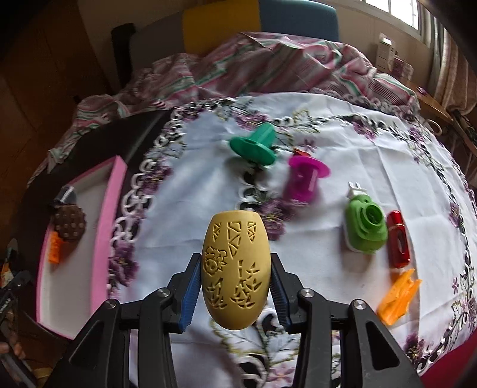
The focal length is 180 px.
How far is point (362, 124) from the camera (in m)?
0.28
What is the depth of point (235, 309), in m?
0.09
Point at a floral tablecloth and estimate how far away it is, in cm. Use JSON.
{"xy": [343, 125], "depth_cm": 28.1}
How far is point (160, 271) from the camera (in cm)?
18.7
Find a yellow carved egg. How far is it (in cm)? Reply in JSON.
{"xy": [236, 270], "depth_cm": 9.6}
